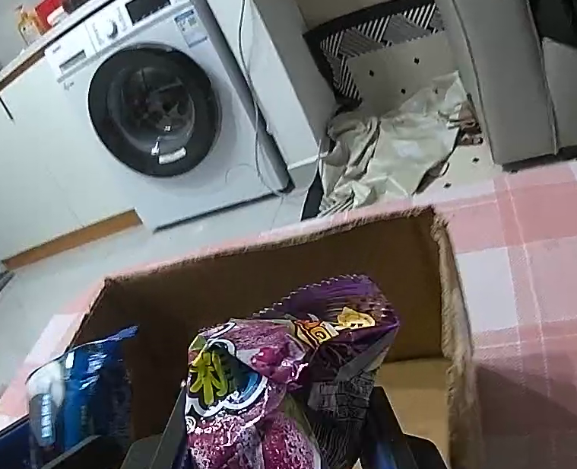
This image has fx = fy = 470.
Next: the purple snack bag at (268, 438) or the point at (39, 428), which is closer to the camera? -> purple snack bag at (268, 438)
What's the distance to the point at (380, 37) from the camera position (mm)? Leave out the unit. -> 2063
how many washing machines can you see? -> There is one washing machine.
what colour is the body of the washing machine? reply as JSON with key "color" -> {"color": "white"}
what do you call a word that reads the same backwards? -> a palindrome
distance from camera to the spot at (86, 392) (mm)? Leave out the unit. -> 181
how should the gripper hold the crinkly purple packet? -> gently, without crushing it
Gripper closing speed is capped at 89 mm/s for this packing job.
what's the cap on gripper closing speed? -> 89 mm/s
